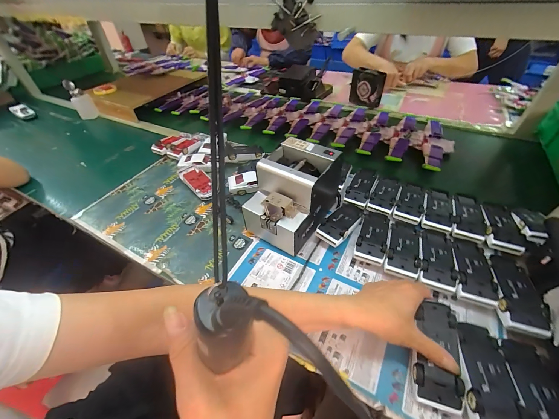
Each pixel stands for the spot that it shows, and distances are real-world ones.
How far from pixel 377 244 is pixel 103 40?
89.22 inches

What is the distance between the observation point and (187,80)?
1.163 m

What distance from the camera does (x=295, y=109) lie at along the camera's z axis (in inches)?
35.65

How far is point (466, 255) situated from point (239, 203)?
1.520ft

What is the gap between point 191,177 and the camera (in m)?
0.621

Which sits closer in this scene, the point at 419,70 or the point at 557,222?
the point at 557,222

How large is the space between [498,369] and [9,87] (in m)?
1.990

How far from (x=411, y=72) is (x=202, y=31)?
5.243 feet

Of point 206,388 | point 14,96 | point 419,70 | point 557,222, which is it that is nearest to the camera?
point 206,388

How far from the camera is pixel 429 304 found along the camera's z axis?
352 mm

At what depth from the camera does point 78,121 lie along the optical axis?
40.10 inches

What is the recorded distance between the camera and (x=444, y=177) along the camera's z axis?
90.7 cm

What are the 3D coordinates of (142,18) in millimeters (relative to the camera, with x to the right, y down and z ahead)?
(-433, -606, 751)

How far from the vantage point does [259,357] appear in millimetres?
176

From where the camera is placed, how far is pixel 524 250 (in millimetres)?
428

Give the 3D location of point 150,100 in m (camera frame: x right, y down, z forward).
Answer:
(-0.545, -0.460, 0.999)

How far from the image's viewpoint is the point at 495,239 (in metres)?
0.430

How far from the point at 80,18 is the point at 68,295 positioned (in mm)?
1020

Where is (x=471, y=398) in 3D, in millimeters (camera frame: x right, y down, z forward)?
(228, 225, 282)

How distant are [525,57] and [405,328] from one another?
1.340m

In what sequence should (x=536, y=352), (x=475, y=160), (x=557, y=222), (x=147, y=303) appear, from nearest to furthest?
1. (x=147, y=303)
2. (x=536, y=352)
3. (x=557, y=222)
4. (x=475, y=160)

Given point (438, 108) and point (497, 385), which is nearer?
point (497, 385)
